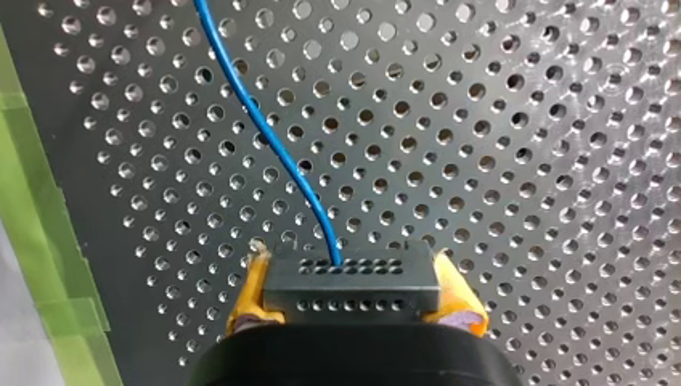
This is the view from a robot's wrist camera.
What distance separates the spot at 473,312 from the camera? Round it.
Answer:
~12 cm
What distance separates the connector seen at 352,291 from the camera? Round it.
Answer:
~12 cm
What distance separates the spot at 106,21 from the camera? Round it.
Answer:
~25 cm
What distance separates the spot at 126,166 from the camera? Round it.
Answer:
~28 cm
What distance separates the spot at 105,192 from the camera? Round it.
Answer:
~28 cm
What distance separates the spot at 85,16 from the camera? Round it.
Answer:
~25 cm
